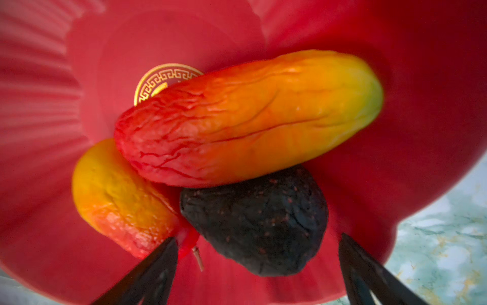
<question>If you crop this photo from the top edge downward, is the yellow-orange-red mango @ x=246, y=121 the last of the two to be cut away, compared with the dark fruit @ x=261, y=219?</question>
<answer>No.</answer>
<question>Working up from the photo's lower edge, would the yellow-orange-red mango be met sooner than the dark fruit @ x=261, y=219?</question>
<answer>No.</answer>
